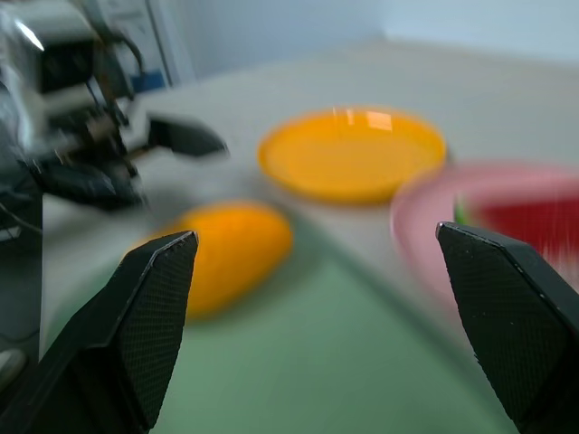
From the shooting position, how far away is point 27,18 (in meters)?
0.20

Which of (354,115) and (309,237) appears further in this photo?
(354,115)

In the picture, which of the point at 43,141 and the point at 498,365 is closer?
the point at 498,365

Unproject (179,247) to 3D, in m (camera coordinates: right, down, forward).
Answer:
(-0.026, 0.008, 0.088)

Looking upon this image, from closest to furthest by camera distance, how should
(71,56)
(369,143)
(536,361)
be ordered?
(536,361), (71,56), (369,143)

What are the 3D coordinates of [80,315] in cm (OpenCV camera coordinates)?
(-3.6, 1.7, 6.2)

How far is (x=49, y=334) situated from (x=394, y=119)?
392 millimetres

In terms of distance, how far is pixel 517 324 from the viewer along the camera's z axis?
2.66 inches

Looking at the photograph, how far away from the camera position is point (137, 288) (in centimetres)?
6.6

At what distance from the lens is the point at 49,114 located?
0.750 feet

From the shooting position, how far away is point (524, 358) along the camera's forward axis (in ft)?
0.22

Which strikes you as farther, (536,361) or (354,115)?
(354,115)

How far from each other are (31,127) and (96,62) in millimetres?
59

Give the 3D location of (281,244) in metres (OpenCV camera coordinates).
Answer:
(-0.002, 0.018, 0.235)

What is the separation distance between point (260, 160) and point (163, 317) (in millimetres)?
313

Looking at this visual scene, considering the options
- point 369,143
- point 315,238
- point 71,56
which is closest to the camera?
point 71,56

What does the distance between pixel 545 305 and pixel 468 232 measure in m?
0.03

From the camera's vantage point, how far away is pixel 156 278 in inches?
2.86

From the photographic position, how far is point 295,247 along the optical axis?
0.910ft

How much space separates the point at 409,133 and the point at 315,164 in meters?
0.12

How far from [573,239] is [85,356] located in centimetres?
26.3

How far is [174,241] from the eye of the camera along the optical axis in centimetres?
8.7

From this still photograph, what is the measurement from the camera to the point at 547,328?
60mm
